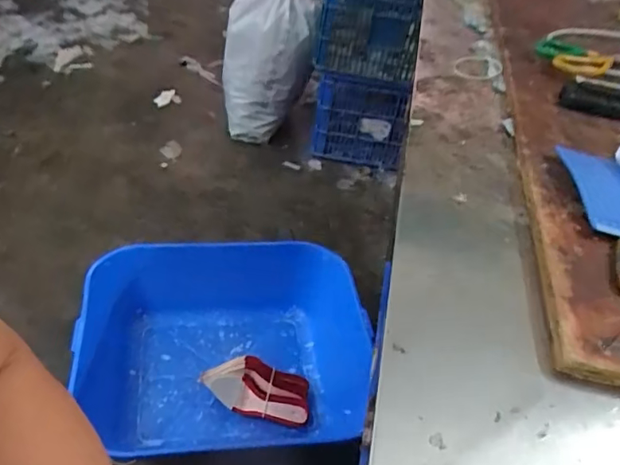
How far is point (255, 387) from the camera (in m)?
1.126
